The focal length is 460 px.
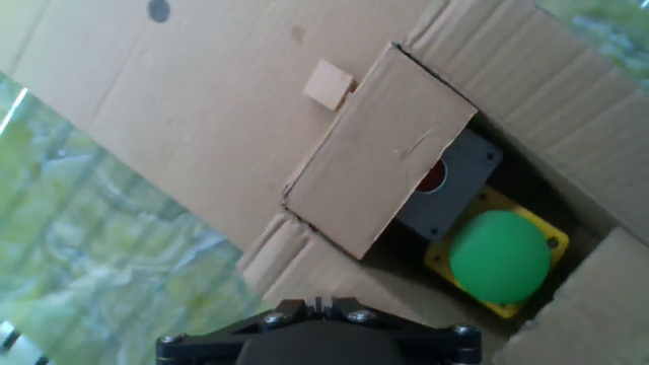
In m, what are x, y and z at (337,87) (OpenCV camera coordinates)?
(0.007, -0.068, 0.342)

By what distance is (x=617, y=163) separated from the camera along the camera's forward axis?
0.650 ft

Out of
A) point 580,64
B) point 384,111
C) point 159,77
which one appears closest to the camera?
point 580,64

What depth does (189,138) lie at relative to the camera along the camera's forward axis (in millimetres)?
393

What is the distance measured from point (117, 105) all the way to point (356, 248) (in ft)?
0.89

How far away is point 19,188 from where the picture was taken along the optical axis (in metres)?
0.43

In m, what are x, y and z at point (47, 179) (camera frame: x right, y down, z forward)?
(-0.257, 0.001, 0.423)

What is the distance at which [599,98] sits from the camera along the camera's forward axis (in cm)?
18.3

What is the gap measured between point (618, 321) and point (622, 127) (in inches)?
4.41

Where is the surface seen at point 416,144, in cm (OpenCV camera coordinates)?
(4.4, -1.7, 22.5)

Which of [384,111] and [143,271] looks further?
[143,271]

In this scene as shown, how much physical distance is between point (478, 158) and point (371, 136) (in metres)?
0.08

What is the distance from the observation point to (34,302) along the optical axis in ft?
1.47

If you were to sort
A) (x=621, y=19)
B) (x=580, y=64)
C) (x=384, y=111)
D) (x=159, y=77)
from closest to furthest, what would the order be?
(x=580, y=64)
(x=384, y=111)
(x=621, y=19)
(x=159, y=77)

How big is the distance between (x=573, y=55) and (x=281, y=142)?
9.57 inches

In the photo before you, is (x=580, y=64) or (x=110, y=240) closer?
(x=580, y=64)

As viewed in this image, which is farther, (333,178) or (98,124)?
(98,124)

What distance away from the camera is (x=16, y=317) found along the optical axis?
452 millimetres

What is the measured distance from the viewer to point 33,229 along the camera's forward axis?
0.43 m

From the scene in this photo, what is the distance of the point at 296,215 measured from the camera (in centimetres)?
24.2

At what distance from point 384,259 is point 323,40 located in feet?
0.60

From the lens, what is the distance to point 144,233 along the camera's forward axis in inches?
16.48

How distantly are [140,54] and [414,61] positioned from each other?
0.27 m
